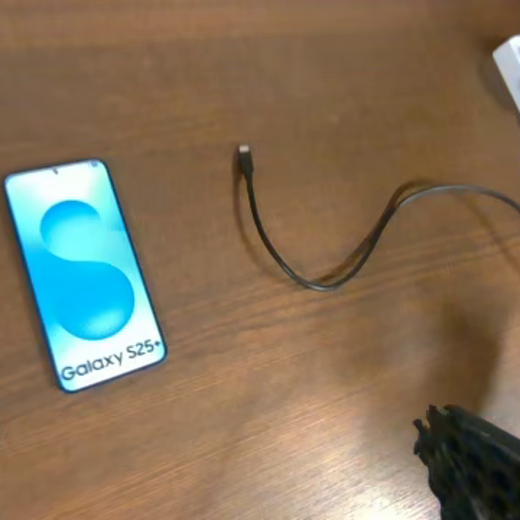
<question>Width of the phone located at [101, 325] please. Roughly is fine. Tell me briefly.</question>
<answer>Around 0.07 m across.</answer>
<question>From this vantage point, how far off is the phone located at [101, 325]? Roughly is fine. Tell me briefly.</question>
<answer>Somewhere near 0.32 m.</answer>
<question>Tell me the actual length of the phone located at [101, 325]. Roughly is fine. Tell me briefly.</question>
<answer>About 0.16 m.</answer>
